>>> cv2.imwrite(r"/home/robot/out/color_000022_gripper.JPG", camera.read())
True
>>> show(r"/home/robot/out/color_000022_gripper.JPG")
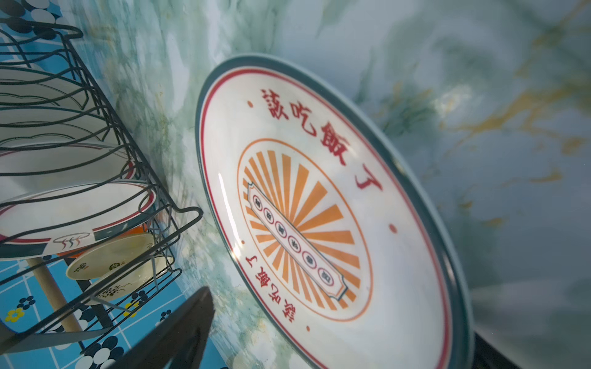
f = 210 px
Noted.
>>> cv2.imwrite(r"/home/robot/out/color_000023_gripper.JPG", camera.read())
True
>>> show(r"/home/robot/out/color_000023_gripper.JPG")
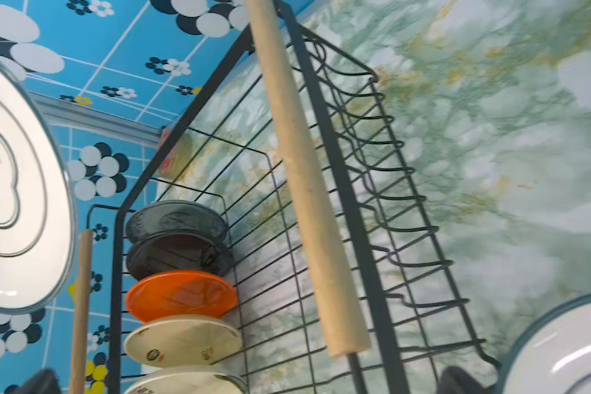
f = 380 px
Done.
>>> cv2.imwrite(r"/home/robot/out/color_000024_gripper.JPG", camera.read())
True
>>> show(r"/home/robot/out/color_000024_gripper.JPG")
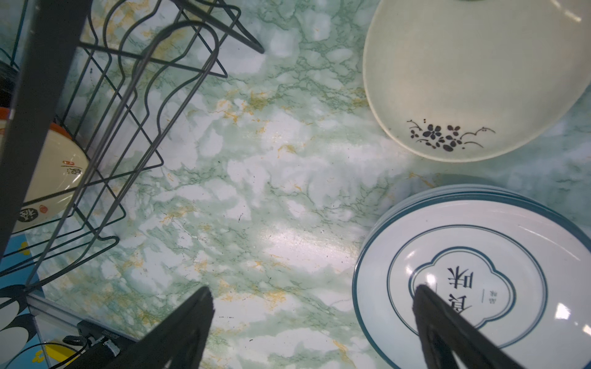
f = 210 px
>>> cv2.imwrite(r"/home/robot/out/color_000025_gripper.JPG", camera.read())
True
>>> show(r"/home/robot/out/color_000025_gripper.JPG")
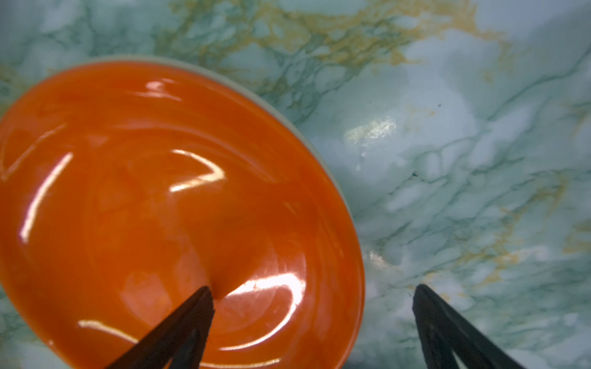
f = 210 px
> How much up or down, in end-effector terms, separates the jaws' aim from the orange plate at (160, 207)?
up by 34 mm
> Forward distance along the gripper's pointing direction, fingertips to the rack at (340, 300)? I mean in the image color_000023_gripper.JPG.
61 mm
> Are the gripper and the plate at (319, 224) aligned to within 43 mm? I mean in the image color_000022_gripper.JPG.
yes
